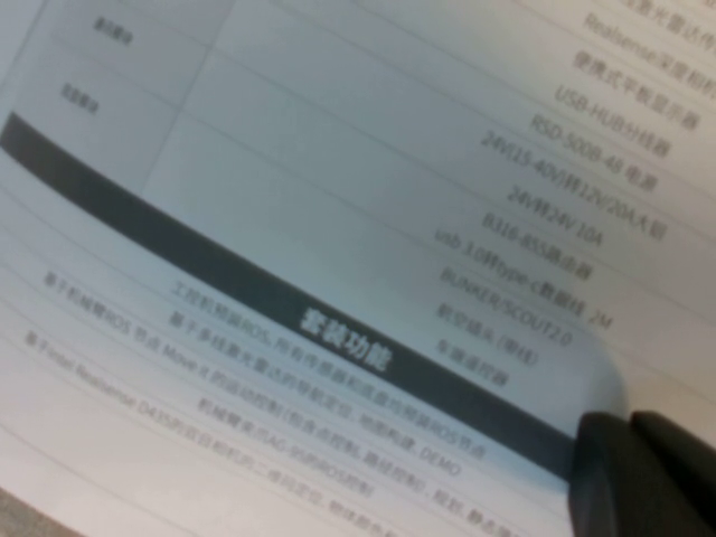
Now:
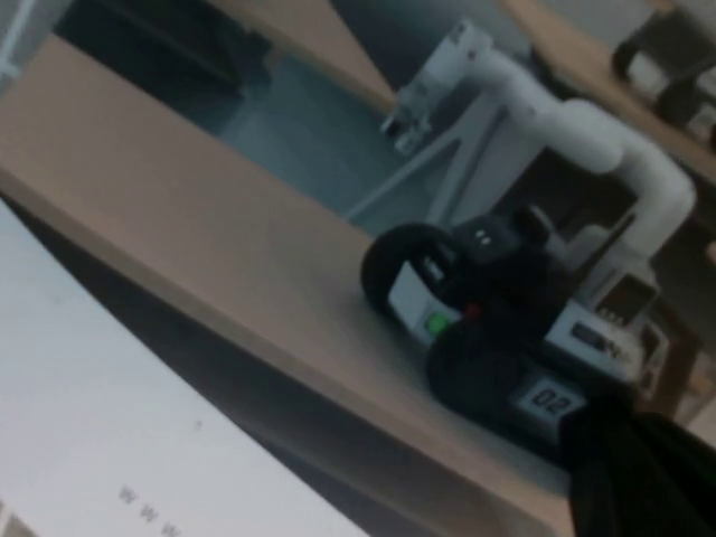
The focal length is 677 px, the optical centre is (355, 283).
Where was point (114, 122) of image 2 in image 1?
out of view
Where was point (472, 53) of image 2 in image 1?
out of view
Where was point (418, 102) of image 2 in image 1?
out of view
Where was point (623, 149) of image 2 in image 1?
out of view
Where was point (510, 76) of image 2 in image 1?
out of view
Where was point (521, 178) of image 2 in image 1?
out of view
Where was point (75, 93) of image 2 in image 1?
out of view
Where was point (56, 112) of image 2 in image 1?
out of view
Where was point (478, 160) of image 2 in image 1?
out of view
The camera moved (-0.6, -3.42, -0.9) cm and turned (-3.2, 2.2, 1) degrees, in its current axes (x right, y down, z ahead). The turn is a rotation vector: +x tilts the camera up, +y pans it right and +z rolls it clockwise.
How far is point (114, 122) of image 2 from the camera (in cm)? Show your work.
In image 1: out of view, so can't triangulate
Estimated depth ≈ 12.4 cm
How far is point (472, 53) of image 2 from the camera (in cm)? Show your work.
In image 1: out of view, so can't triangulate
Estimated depth ≈ 11.7 cm
